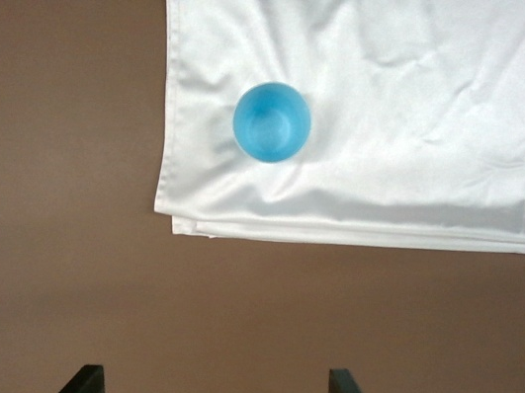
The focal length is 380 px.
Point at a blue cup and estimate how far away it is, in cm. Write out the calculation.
Location: (272, 116)
Endpoints: (272, 83), (272, 161)
Size in pixels = 161 - 83 = 78 px
Actual size ≈ 7.4 cm
Depth = focal length · actual size / size in pixels = 380 · 7.4 / 78 = 36.1 cm
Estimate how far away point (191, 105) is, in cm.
44.3
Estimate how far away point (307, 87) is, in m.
0.436
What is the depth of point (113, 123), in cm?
45.2
